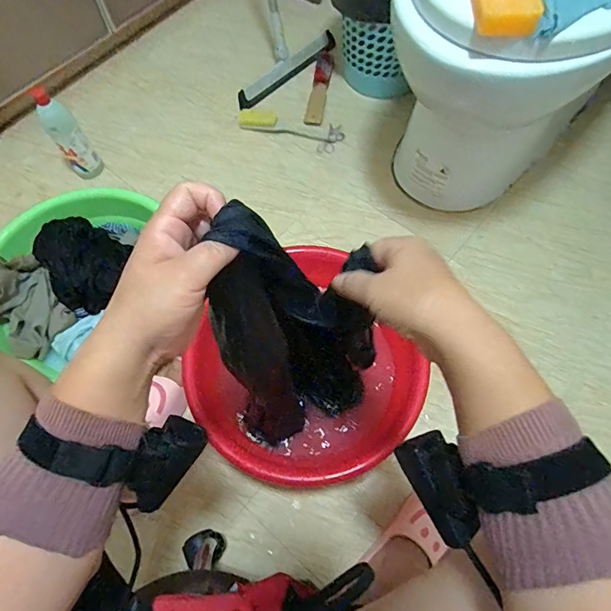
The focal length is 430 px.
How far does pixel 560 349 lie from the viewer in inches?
30.42

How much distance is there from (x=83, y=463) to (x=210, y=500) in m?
0.470

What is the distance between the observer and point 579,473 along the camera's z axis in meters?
0.225

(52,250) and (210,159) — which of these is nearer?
(52,250)

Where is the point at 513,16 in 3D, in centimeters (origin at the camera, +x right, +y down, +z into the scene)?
(22.3, -31.0, 46.8)

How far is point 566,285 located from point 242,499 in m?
0.718

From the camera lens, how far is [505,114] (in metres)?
0.642

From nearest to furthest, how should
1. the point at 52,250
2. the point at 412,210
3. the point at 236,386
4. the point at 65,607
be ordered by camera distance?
the point at 65,607 < the point at 236,386 < the point at 52,250 < the point at 412,210

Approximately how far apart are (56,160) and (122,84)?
24.1cm

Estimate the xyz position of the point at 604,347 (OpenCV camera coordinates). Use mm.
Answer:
(540, 77, 774)

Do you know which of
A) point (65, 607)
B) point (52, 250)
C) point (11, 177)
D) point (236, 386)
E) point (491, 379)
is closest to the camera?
point (491, 379)

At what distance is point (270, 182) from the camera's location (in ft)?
3.018

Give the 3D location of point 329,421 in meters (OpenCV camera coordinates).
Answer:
(0.038, 0.187, 0.685)

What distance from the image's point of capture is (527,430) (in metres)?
0.233

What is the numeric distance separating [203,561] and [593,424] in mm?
685

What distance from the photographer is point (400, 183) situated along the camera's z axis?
90.2cm

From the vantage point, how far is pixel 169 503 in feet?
2.274

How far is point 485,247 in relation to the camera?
86.6 centimetres

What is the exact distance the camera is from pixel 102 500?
29.1cm

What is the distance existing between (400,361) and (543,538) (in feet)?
1.611

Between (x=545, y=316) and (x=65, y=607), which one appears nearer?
(x=65, y=607)

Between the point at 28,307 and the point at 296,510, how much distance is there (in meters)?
0.569
